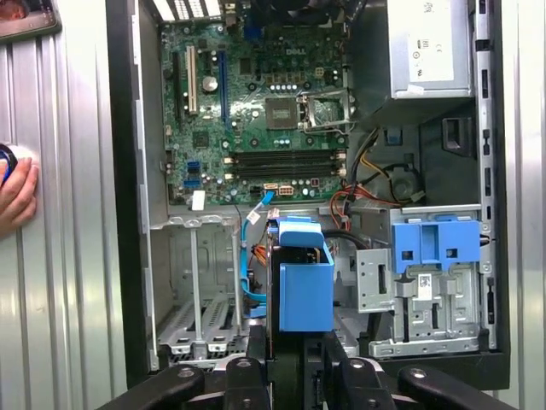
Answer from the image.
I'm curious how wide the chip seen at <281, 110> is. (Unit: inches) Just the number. 1.6
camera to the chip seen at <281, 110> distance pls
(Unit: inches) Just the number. 17.9
